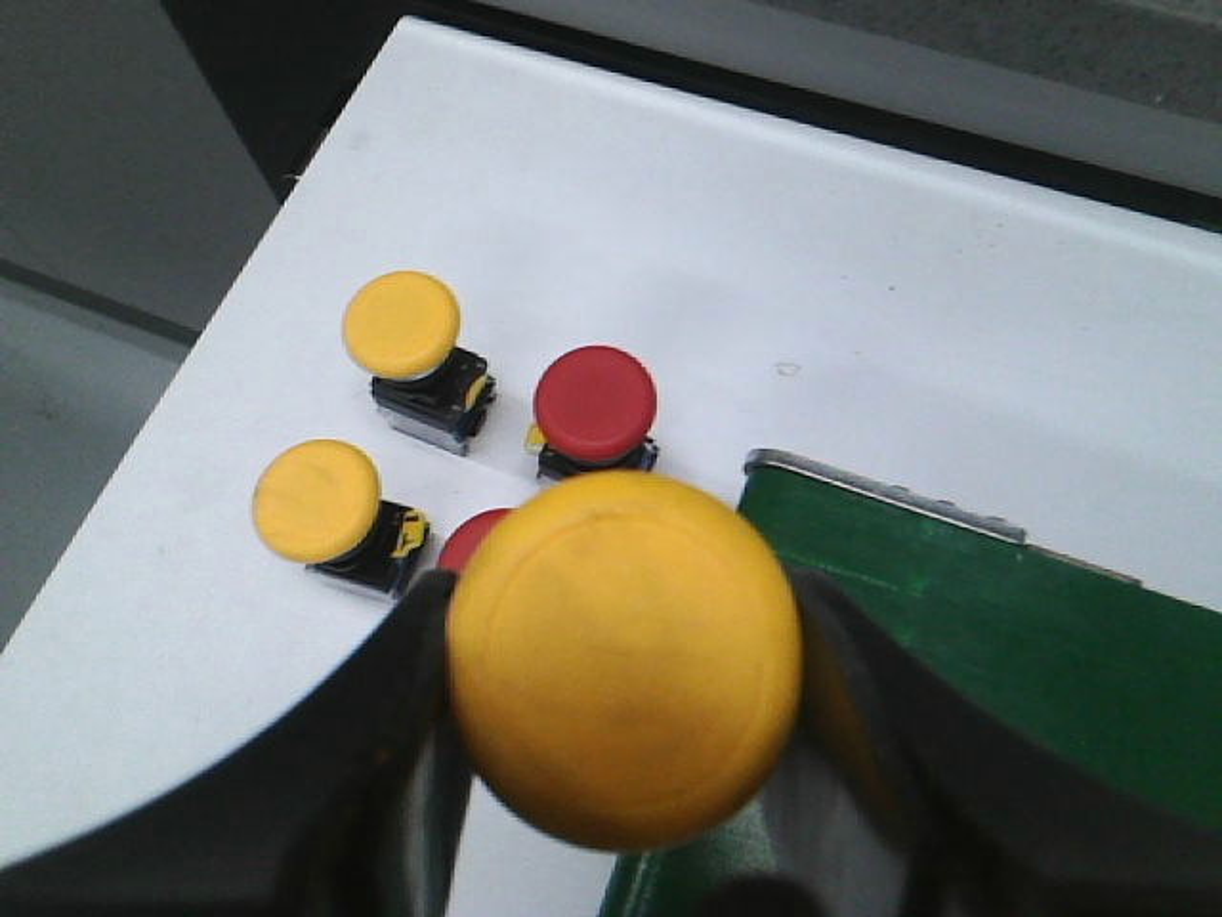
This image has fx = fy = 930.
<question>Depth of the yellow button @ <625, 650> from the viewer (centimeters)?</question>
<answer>10.0 cm.</answer>
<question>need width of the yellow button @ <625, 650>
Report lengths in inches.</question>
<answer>1.5 in.</answer>
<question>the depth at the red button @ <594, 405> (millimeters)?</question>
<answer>285 mm.</answer>
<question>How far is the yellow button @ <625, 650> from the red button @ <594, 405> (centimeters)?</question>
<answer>18.8 cm.</answer>
